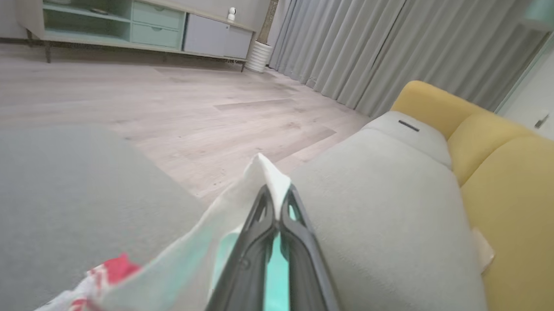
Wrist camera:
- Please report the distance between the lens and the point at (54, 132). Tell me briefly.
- That's 0.45m.
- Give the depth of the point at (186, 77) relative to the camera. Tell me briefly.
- Depth: 2.17m.
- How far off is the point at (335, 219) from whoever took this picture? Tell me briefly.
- It's roughly 0.53m from the lens.
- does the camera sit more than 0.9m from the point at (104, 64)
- yes
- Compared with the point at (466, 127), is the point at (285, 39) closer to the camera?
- no
